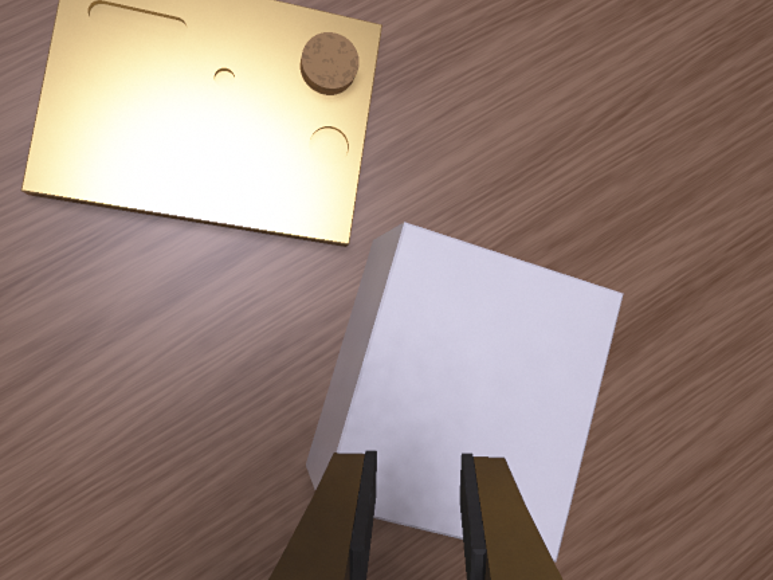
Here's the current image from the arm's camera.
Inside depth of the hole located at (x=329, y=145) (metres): 0.003
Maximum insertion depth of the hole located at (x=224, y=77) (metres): 0.004
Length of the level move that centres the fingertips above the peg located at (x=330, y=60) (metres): 0.124
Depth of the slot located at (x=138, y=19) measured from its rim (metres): 0.003
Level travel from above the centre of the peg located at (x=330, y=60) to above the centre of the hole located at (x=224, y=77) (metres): 0.039
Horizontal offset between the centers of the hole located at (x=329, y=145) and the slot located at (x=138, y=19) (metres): 0.082
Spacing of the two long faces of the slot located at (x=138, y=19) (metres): 0.009
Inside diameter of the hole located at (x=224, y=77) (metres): 0.008
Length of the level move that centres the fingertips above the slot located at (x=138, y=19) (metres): 0.154
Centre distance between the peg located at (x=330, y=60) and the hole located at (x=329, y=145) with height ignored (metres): 0.030
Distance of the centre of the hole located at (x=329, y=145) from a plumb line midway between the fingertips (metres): 0.094
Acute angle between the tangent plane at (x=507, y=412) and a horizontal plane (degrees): 0
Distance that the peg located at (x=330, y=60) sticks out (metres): 0.009
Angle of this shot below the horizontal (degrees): 80
